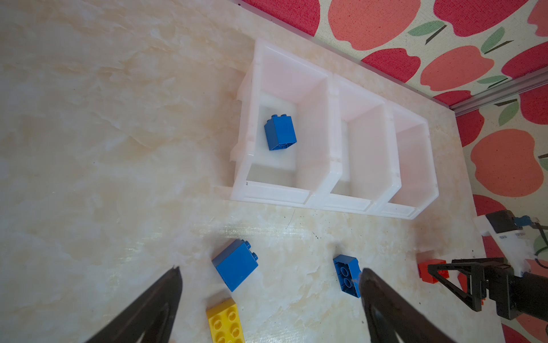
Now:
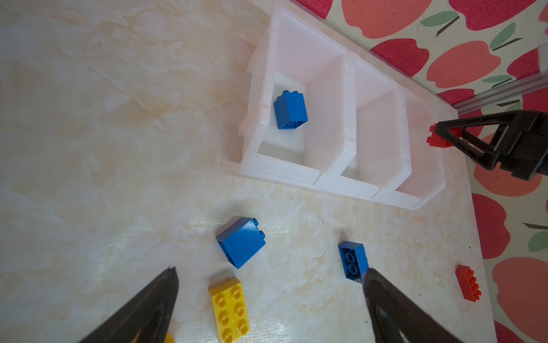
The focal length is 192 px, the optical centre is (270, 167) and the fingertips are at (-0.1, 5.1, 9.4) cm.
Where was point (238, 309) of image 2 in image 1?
[234, 329]
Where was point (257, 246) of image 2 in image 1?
[250, 268]
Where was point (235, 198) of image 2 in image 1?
[229, 221]
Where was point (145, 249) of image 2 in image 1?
[146, 277]
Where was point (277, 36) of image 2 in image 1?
[261, 69]
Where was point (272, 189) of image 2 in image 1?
[265, 209]
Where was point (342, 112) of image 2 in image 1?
[328, 134]
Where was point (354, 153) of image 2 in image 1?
[340, 173]
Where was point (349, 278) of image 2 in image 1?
[345, 291]
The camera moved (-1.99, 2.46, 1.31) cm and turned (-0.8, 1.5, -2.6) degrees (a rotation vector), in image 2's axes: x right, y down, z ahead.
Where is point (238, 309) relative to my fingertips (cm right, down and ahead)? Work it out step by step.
Same point in image 1: (234, 329)
Lens distortion: small
Corrected for the turn = (234, 329) rotated by (0.8, -1.5, 2.6) degrees = (222, 323)
Disparity in x = 222 − 238 = -16 px
Pixels from centre = 222 − 270 = -48 px
Depth = (focal length × move right − pixels from centre × move ahead) ÷ disparity = (192 × (-1.99) − (-48) × 1.31) ÷ (-16) = (-382.08 − (-62.88)) ÷ (-16) = -319.2 ÷ (-16) = 19.9 cm
Right of the camera ≈ -3.3 cm
Down from the camera ≈ 13.7 cm
Offset = (right, down, depth) − fingertips = (-3.3, 13.7, 19.9) − (-0.1, 5.1, 9.4) = (-3.2, 8.6, 10.5) cm
Between the fingers? no
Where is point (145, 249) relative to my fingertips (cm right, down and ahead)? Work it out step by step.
Same point in image 1: (146, 277)
Lens distortion: small, but non-square pixels can throw off triangulation
Depth by eye ≈ 18.8 cm
Right of the camera ≈ -12.2 cm
Down from the camera ≈ 7.5 cm
Offset = (right, down, depth) − fingertips = (-12.2, 7.5, 18.8) − (-0.1, 5.1, 9.4) = (-12.1, 2.4, 9.4) cm
Between the fingers? no
